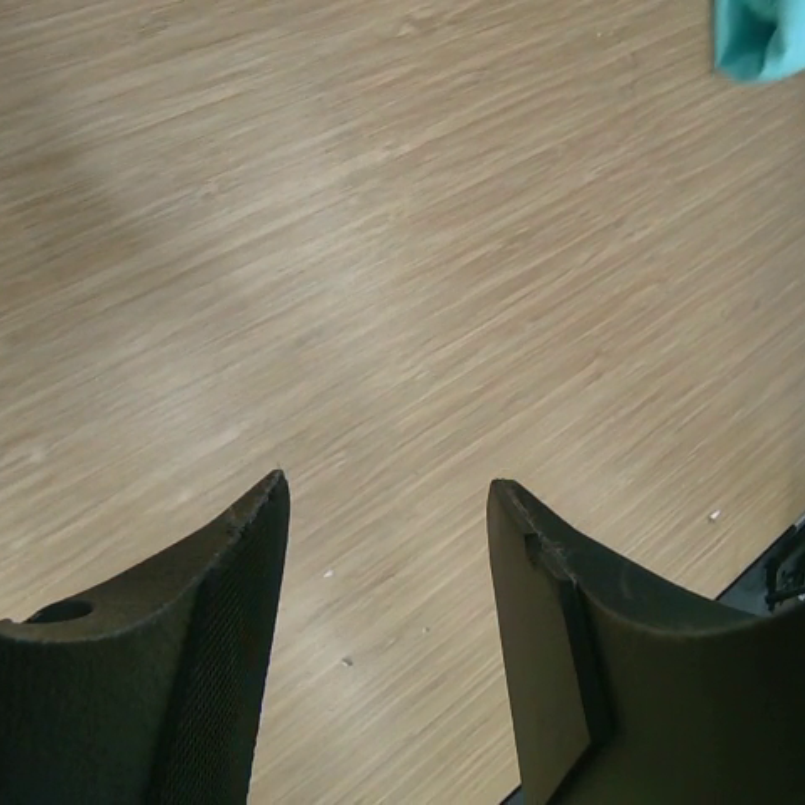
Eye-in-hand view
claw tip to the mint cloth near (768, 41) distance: 300 millimeters.
